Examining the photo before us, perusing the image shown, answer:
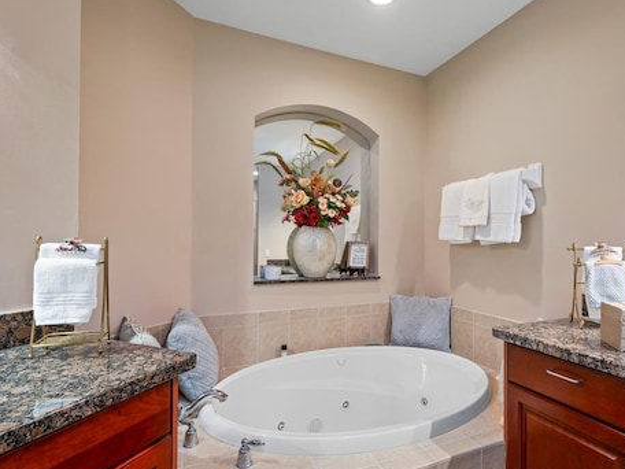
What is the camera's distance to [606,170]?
1.54m

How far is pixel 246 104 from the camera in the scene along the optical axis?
2415 mm

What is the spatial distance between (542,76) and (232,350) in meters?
2.34

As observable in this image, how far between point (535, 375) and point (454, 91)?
2.05m

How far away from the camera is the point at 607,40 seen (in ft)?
5.12

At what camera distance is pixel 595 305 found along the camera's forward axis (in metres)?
1.29

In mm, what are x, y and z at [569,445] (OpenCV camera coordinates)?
(779, 637, 1029)

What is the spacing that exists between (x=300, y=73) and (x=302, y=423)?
2205 millimetres

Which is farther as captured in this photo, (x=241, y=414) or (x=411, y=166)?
(x=411, y=166)

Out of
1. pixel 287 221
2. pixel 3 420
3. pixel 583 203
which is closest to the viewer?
pixel 3 420

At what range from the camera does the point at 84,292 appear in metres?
1.07

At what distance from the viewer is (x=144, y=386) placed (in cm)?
88

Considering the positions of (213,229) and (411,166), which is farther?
(411,166)

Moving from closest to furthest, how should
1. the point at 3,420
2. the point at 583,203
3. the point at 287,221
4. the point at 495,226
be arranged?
the point at 3,420, the point at 583,203, the point at 495,226, the point at 287,221

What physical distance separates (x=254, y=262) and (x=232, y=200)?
1.51 ft

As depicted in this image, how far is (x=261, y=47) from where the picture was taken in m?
2.45

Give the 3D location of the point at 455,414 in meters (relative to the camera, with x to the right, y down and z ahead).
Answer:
(0.61, 0.77, 1.50)

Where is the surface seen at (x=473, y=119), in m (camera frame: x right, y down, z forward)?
(1.07, -0.75, 2.35)

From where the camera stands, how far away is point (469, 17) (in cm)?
211

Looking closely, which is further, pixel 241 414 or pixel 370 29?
pixel 370 29

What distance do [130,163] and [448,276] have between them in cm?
205

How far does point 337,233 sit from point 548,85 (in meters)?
1.73

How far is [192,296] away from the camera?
7.37 ft
